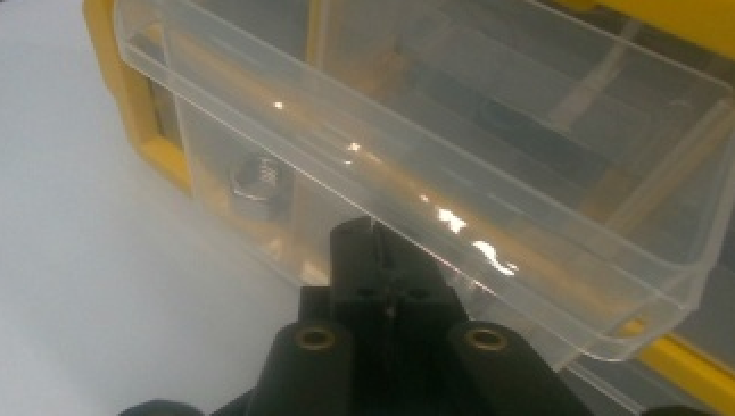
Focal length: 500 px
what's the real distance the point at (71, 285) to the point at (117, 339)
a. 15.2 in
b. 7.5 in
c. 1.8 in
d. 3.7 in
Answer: c
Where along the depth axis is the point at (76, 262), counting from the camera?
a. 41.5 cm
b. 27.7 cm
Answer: b
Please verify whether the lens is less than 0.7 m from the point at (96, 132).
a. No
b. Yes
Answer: b
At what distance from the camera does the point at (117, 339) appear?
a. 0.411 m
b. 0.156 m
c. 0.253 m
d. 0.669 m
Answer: c
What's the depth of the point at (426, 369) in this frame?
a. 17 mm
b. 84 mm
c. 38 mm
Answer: b
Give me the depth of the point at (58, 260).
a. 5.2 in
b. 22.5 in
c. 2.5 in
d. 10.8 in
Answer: d
